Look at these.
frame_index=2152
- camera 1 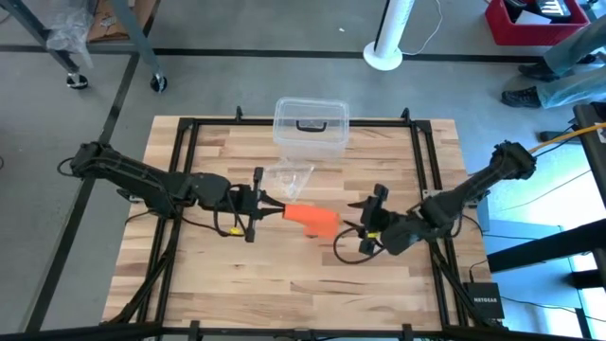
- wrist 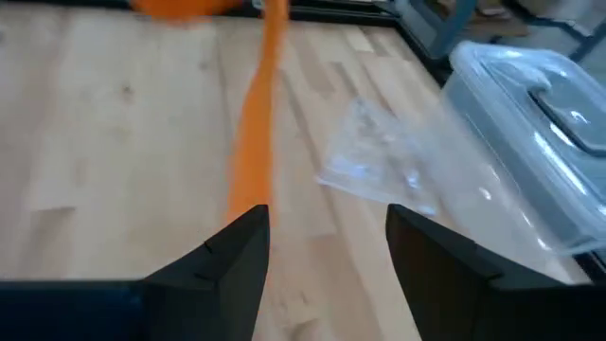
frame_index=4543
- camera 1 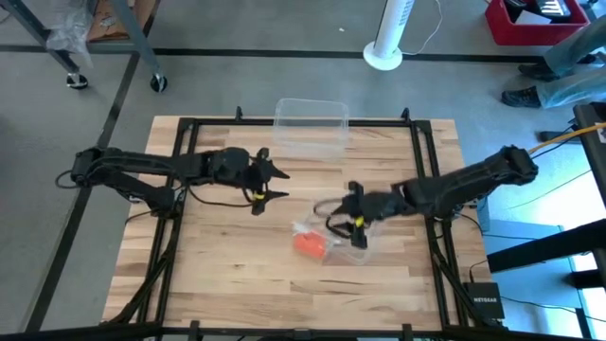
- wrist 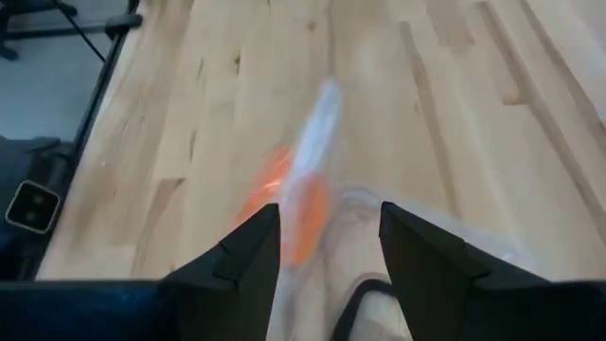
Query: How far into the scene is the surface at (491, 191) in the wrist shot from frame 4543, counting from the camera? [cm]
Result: 29.6
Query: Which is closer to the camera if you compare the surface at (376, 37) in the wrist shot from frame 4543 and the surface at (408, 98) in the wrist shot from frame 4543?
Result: surface at (408, 98) in the wrist shot from frame 4543
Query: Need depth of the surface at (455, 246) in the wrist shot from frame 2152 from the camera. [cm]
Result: 7.3
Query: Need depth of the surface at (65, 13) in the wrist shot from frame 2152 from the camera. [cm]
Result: 48.3
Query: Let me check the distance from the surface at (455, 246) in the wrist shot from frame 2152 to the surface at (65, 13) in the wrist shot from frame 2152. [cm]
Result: 63.8
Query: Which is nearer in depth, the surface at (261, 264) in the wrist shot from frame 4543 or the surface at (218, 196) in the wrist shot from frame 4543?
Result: surface at (261, 264) in the wrist shot from frame 4543
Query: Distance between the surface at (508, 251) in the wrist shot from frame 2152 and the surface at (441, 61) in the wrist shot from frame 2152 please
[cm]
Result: 38.6
